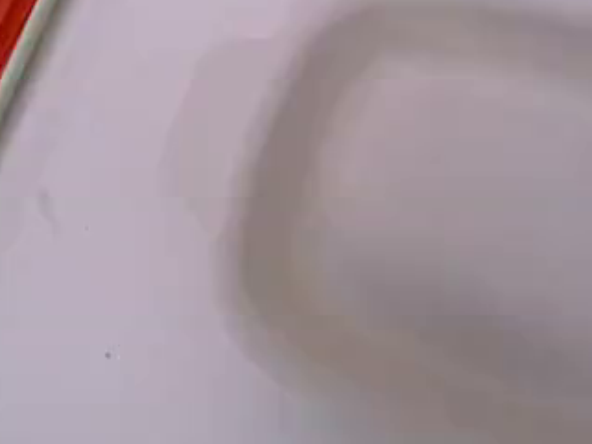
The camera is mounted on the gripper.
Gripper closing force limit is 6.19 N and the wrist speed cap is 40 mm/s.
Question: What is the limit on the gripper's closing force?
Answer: The gripper's closing force is limited to 6.19 N.

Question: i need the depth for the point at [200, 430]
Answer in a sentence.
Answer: The distance from the camera to the point at [200, 430] is 267 mm.

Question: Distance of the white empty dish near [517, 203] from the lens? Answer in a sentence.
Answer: The distance from the camera to the white empty dish near [517, 203] is 254 mm.

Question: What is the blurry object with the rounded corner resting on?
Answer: It appears to be resting on a pale, flat surface.

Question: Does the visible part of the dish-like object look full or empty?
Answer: It looks empty

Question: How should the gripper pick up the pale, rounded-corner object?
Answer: Gently, by its rim

